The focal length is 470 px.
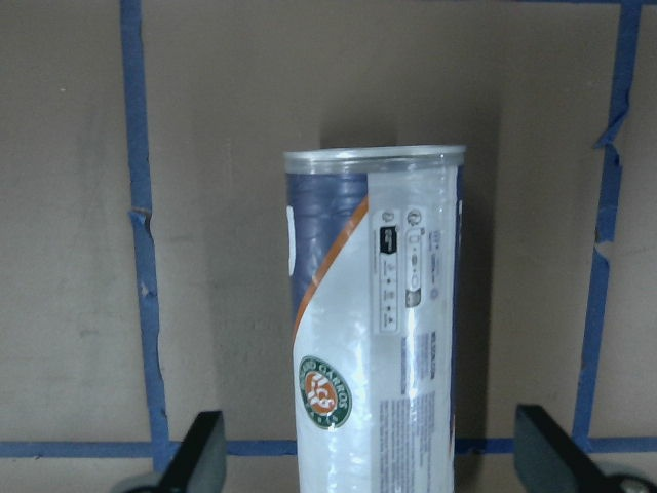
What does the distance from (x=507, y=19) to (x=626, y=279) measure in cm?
14.9

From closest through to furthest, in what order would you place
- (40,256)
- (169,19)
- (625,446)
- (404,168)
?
(404,168) → (169,19) → (40,256) → (625,446)

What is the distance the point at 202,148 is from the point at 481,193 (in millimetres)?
142

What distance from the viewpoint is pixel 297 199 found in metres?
0.18

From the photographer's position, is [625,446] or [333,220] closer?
[333,220]

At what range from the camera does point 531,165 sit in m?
0.24

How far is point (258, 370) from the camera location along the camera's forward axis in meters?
0.26

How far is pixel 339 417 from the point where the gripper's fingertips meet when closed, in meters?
0.03

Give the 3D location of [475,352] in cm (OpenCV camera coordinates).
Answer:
(7.7, 6.0, 25.9)

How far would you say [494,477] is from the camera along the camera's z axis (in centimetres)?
27.4

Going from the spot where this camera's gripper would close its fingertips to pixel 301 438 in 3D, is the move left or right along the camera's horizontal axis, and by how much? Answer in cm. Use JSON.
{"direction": "left", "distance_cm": 2.5}

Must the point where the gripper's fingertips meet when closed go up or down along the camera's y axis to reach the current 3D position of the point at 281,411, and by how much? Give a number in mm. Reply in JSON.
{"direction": "down", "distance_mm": 33}

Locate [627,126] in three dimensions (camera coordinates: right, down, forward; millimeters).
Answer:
(147, -58, 237)

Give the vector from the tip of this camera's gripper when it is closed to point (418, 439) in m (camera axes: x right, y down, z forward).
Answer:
(0.022, 0.018, 0.029)

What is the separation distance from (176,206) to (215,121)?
0.05m

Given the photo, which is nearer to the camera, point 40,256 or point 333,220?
point 333,220

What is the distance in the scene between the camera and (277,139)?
0.767 ft

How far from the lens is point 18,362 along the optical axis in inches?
9.96

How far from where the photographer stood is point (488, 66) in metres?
0.23

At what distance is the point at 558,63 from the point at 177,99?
0.19 metres

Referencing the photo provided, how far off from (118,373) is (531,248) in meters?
0.23

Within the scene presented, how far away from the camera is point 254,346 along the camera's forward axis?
0.836 feet

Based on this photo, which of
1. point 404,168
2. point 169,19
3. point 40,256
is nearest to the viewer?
point 404,168

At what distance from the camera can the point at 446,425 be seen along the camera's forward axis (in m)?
0.20

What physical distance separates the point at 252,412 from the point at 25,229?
15.1cm

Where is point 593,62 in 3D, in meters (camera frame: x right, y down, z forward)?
(0.126, -0.088, 0.230)

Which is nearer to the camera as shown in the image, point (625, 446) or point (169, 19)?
point (169, 19)
